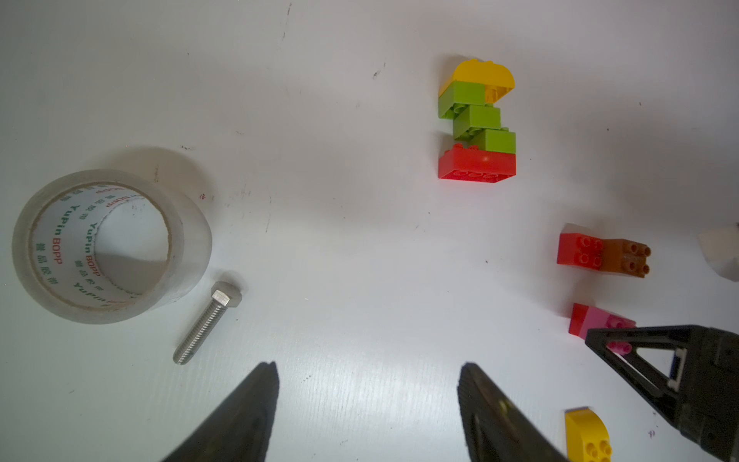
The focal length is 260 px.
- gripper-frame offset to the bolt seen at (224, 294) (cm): left: 11.2, then down: 4.4, then forward: 9.6
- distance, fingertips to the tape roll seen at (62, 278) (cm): 22.2
